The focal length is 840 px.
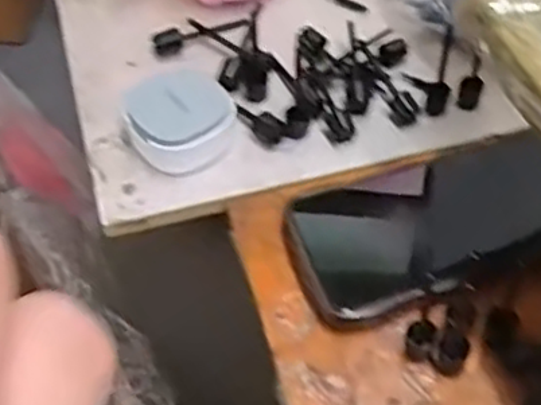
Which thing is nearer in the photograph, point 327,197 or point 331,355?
point 331,355

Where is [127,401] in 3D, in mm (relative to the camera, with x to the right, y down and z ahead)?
(-108, 150, 659)

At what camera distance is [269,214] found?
0.441 meters

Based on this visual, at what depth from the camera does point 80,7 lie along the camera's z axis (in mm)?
554

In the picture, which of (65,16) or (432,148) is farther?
(65,16)

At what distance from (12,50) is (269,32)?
109.5 centimetres

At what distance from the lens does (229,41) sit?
53.9 centimetres

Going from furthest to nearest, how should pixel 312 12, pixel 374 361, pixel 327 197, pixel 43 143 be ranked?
pixel 43 143 > pixel 312 12 > pixel 327 197 > pixel 374 361

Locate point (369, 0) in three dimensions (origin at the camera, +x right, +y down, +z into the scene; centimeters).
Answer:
(6.6, -13.6, 55.4)

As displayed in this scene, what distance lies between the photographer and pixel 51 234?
2.524ft

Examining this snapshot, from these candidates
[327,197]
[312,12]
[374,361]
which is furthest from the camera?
[312,12]

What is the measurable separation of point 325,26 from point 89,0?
15.7 cm

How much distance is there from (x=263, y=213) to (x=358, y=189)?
53mm

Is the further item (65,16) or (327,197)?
(65,16)

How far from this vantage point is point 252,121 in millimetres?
476

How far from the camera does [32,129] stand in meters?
1.062

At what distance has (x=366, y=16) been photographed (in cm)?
54.6

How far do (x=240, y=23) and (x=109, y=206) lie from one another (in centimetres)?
15.5

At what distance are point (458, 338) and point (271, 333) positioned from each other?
87 mm

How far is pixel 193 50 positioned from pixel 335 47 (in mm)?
90

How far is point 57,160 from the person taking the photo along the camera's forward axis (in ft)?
3.608

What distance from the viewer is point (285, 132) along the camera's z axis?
0.474 meters

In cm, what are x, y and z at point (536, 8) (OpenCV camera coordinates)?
(10.7, -7.8, 32.7)
